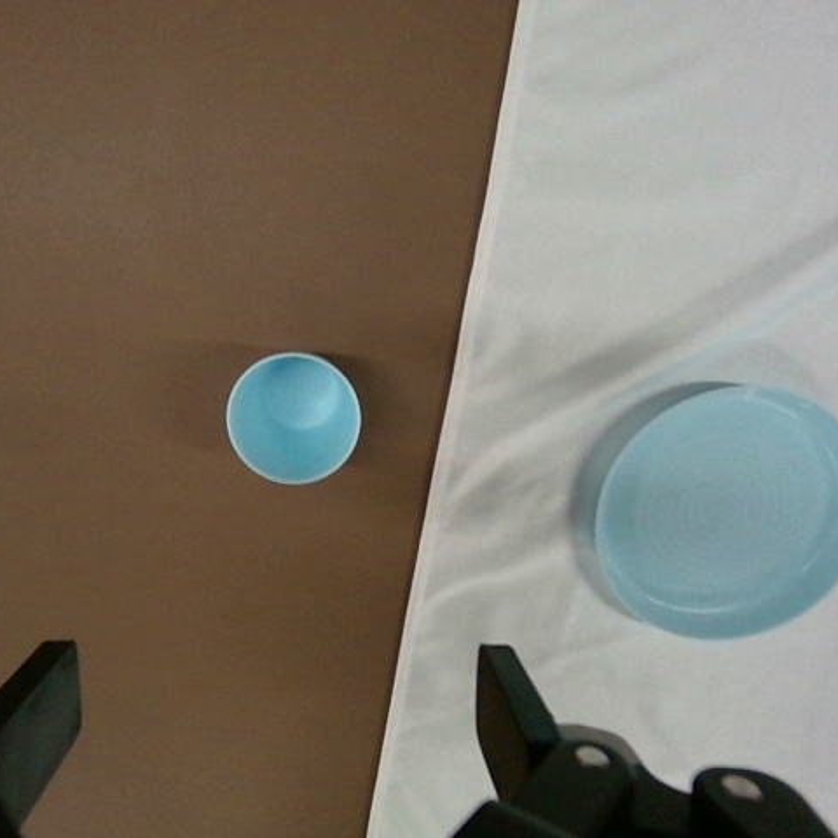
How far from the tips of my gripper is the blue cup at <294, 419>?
31.2 cm.
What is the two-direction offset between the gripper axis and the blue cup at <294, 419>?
Left: 0.8 cm, up: 4.0 cm.
